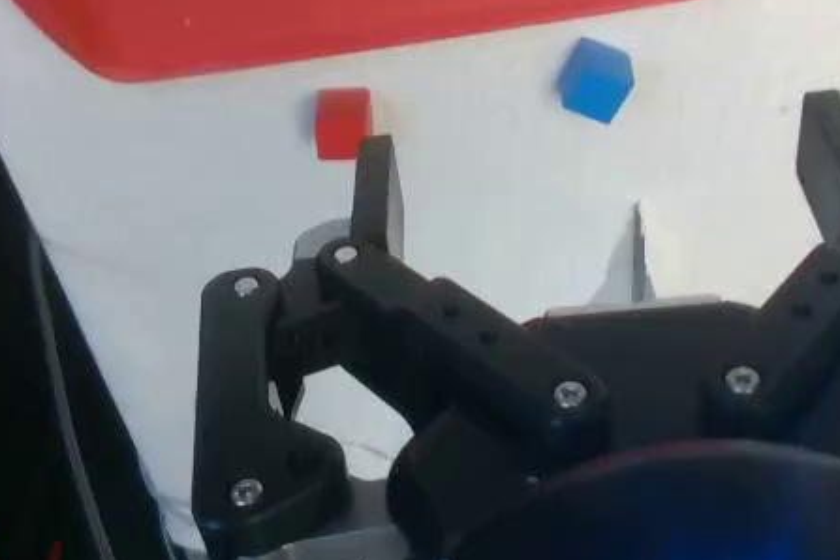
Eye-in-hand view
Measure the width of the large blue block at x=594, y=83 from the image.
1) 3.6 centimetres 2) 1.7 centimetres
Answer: 1) 3.6 centimetres
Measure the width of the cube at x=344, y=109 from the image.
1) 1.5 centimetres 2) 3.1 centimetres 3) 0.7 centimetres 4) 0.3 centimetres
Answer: 2) 3.1 centimetres
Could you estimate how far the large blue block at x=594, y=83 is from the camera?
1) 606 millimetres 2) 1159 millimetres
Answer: 1) 606 millimetres
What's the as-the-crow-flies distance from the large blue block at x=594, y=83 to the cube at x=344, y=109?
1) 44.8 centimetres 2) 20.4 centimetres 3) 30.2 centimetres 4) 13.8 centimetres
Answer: 4) 13.8 centimetres
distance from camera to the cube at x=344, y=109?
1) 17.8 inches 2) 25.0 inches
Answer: 2) 25.0 inches
